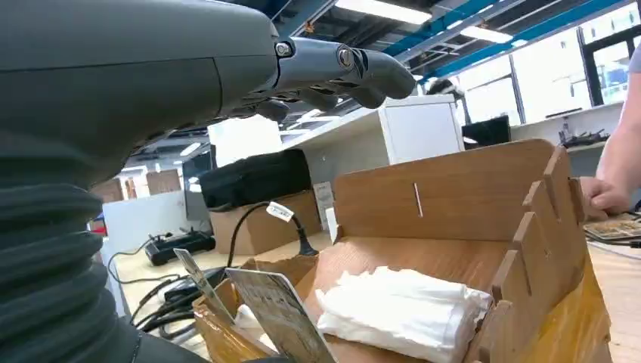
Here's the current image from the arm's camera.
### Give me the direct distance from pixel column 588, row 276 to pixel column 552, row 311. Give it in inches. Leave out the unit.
2

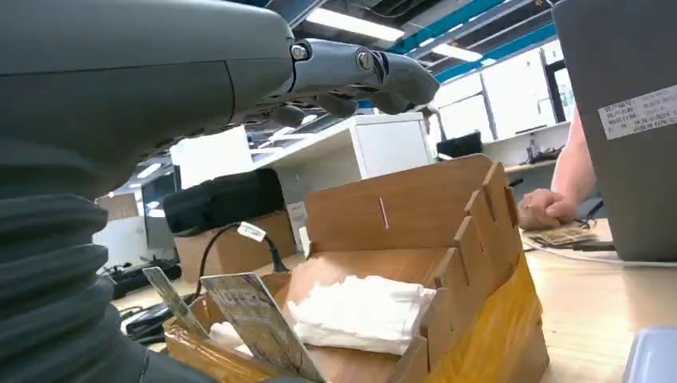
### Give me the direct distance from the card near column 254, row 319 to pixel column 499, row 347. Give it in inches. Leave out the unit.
5

